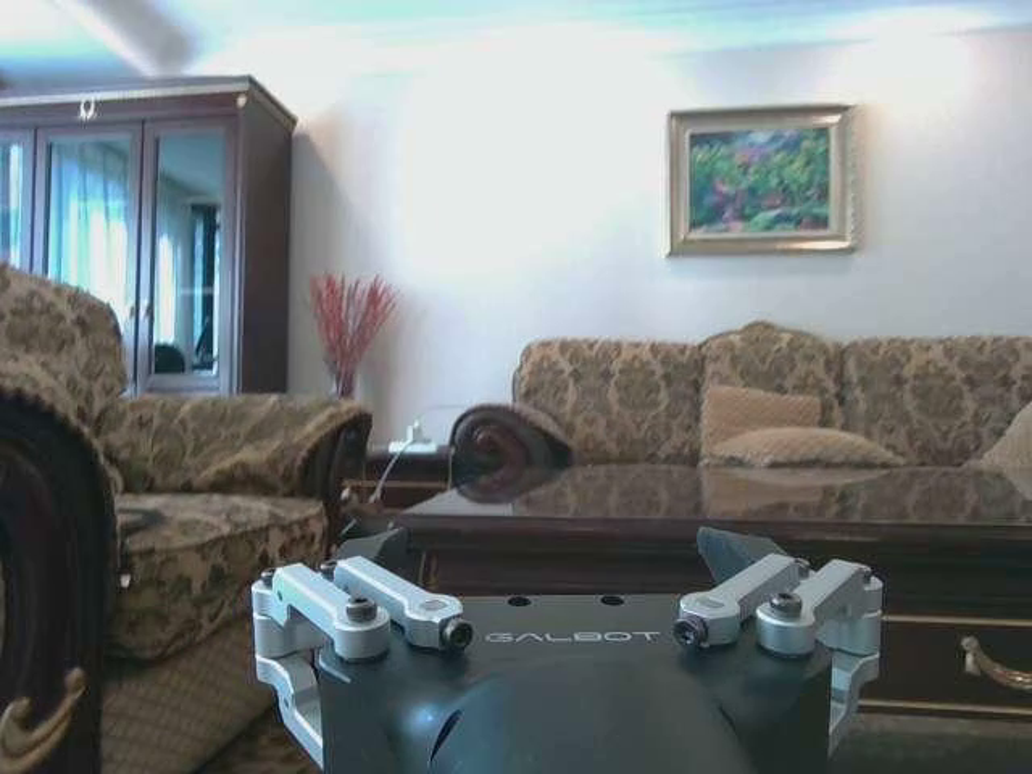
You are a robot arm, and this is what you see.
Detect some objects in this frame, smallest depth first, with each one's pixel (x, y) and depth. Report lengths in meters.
dark wooden side table: [950, 549], 0.654 m
patterned armchair: [136, 532], 0.906 m
beige cushion: [798, 447], 1.875 m
dark wooden side table: [416, 478], 2.098 m
white power strip: [416, 442], 2.148 m
patterned sofa: [927, 402], 2.350 m
beige cushion: [728, 411], 2.384 m
dark wood cabinet: [166, 202], 2.765 m
framed painting: [782, 178], 2.796 m
glass vase: [344, 382], 2.822 m
red dried flower: [349, 316], 2.913 m

